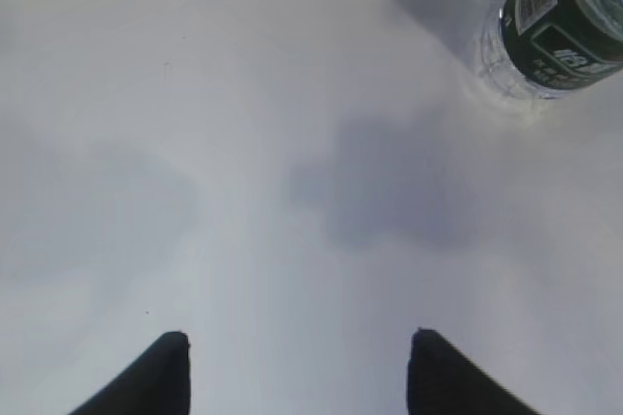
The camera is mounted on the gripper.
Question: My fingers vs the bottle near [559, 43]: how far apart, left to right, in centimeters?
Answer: right: 10.3 cm

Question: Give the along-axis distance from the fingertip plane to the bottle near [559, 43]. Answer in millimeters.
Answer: ~118 mm

